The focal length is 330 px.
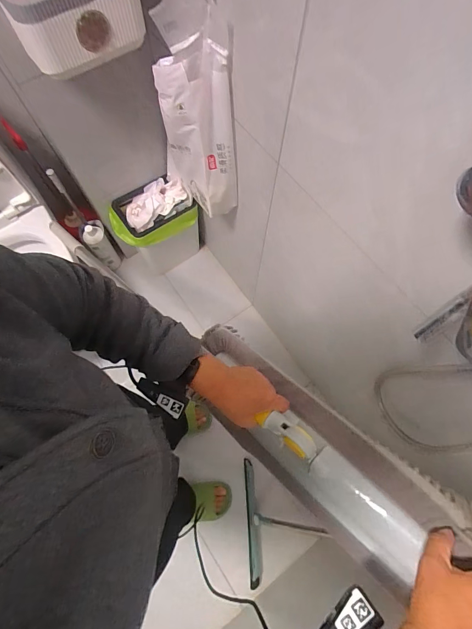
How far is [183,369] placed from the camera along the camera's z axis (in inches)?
16.07

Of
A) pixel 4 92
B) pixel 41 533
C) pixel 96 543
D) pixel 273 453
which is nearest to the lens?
pixel 41 533

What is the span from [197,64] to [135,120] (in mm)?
439

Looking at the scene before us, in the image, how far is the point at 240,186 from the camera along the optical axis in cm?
84.8

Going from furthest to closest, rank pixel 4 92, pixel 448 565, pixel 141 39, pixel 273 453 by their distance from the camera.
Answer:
pixel 4 92, pixel 141 39, pixel 273 453, pixel 448 565

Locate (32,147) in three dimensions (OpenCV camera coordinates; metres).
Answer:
(-0.661, -0.544, 1.045)

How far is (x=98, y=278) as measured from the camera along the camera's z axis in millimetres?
374

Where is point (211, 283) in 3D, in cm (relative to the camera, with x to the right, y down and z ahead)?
(-10.1, -12.8, 134.8)

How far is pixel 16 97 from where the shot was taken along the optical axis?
90.6cm

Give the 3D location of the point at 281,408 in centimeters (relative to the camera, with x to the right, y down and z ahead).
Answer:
(6.1, 12.6, 45.0)

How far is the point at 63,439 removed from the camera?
0.195m

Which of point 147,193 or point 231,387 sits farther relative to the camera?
point 147,193

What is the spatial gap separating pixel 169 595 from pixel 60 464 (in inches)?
45.54

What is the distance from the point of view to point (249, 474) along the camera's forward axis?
115.0 cm

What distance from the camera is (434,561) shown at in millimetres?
327

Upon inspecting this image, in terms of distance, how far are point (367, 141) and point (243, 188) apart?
1.353 ft

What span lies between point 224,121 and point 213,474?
1070 millimetres

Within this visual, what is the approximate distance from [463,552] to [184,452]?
3.167ft

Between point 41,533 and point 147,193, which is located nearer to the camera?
point 41,533

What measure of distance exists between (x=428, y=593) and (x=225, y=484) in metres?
0.924

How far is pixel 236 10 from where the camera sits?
2.185 feet

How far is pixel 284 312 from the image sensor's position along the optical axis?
3.414 ft

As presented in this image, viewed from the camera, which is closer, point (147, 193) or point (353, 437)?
point (353, 437)
